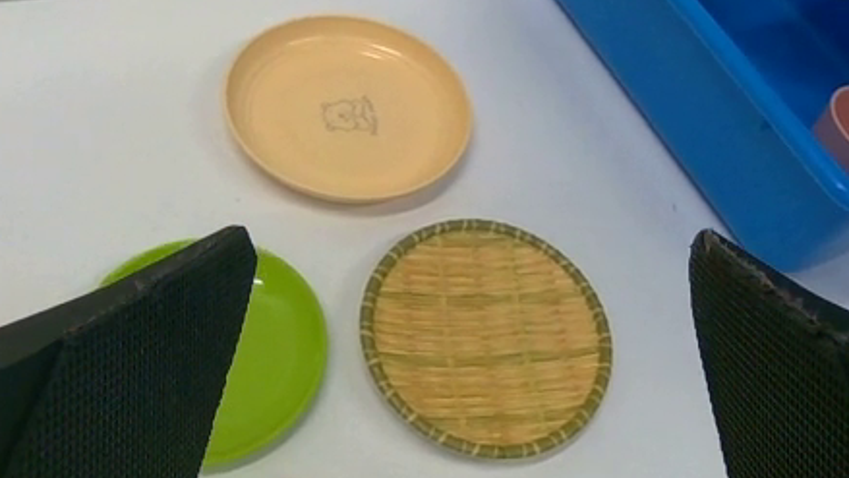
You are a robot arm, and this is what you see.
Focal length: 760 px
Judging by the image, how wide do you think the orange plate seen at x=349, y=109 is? around 196 mm
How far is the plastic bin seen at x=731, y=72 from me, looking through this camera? around 585 mm
